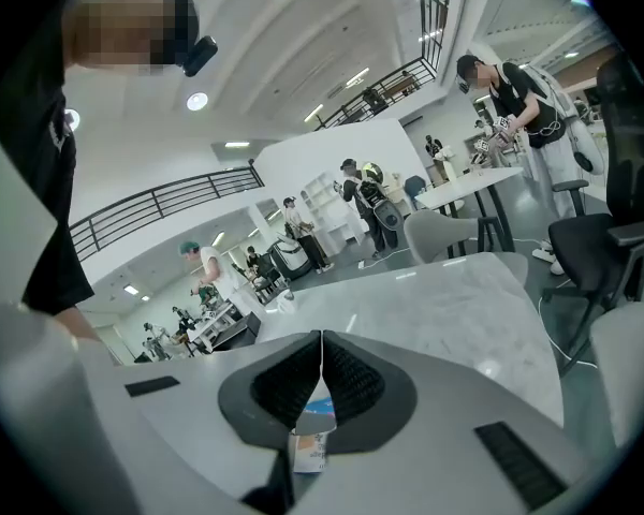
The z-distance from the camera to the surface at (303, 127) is 723.9cm.
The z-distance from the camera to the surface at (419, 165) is 286.4cm.
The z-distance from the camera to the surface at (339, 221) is 415.0cm.
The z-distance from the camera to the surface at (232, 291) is 187.0cm.
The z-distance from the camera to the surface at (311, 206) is 434.0cm.
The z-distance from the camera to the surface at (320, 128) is 485.6cm.
